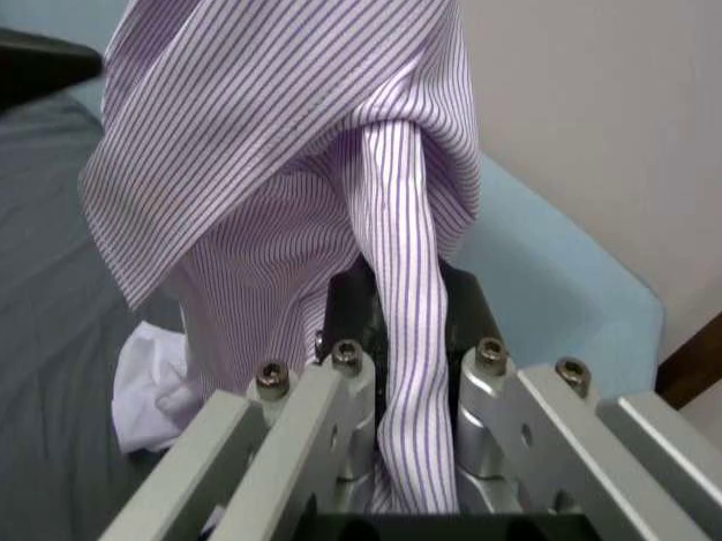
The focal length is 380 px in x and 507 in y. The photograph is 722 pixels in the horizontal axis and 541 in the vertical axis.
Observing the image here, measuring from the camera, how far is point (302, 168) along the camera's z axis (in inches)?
5.15

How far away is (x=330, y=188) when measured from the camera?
13.5 centimetres

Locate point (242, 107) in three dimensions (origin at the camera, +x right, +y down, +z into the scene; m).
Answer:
(-0.037, -0.038, 0.115)

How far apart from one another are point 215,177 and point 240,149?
12mm

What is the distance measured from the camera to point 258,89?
114 millimetres

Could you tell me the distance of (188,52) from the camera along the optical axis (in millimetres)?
112

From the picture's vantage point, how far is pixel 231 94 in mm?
115

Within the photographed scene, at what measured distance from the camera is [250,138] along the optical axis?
0.387 feet

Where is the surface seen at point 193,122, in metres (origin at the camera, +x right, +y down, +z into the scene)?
(-0.053, -0.035, 0.118)

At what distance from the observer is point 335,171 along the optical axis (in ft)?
0.426

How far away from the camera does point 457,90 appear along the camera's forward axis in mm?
128

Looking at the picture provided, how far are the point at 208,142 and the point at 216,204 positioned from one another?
0.015 meters
